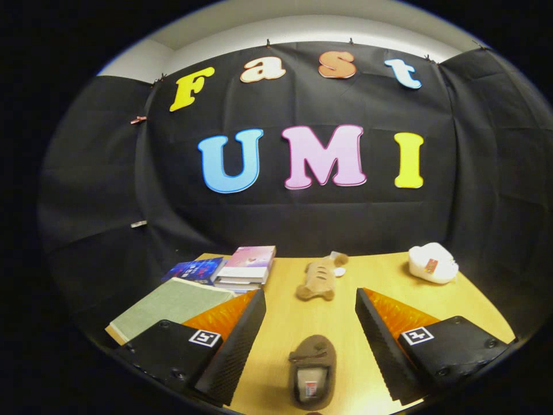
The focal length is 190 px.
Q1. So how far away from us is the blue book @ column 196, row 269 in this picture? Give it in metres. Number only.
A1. 0.670

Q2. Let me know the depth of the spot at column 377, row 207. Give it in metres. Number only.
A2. 0.760

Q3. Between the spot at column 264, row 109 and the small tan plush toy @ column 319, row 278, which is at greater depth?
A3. spot at column 264, row 109

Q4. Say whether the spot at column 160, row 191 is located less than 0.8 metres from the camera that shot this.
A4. No.

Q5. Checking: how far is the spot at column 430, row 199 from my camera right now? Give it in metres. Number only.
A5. 0.697

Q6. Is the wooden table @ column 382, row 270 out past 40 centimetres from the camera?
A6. Yes.

